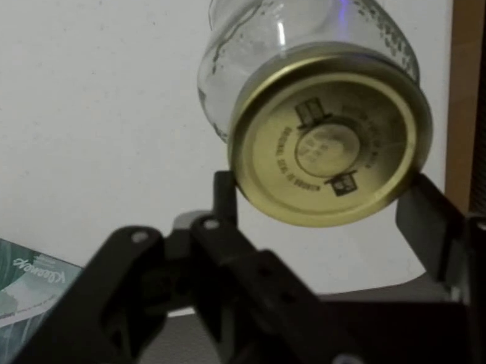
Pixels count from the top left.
Operator: Can you tell whether the gold lid located at (330, 133) is broader than 14 centimeters? Return JSON.
Robot: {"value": false}
Operator: please estimate depth for the gold lid located at (330, 133)
In cm, please. Return JSON.
Robot: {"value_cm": 14.9}
